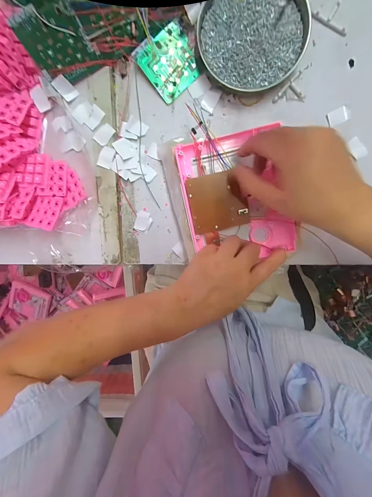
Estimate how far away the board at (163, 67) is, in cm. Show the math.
Edge pixels: (147, 39), (185, 90)
Real span ≈ 8.6 cm
Span in pixels = sqrt((185 - 147)^2 + (90 - 39)^2) = 64 px
Focal length ≈ 220 px
Distance from the camera = focal length * real span / span in pixels = 220 * 8.6 / 64 = 29.6 cm
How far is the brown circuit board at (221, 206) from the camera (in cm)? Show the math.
Edge pixels: (211, 174), (224, 230)
Real span ≈ 7.6 cm
Span in pixels = sqrt((224 - 211)^2 + (230 - 174)^2) = 57 px
Distance from the camera = focal length * real span / span in pixels = 220 * 7.6 / 57 = 29.3 cm
